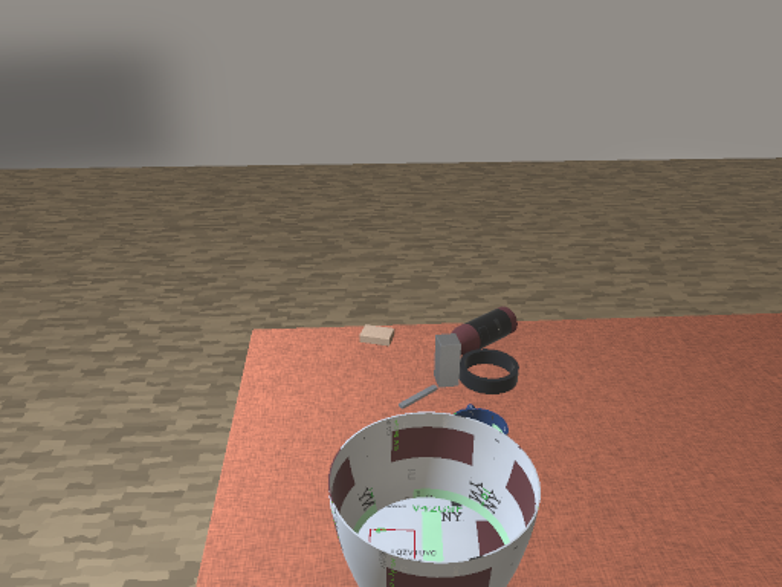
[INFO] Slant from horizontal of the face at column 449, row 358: 90 deg
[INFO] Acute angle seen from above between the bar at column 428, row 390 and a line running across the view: 42 deg
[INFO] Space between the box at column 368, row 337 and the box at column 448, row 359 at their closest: 11.3 centimetres
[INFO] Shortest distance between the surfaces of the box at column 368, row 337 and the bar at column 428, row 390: 13.6 centimetres
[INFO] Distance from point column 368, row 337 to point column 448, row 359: 18.2 centimetres
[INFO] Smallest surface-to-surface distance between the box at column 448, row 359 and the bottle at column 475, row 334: 1.8 centimetres
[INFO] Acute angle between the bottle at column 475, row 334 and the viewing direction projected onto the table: 49 deg
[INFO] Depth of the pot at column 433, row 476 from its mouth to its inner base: 11.2 centimetres
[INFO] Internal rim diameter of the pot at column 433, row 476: 21.3 centimetres
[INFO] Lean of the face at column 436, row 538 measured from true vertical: 90 deg
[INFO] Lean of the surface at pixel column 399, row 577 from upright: 6 deg
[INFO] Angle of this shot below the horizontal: 27 deg
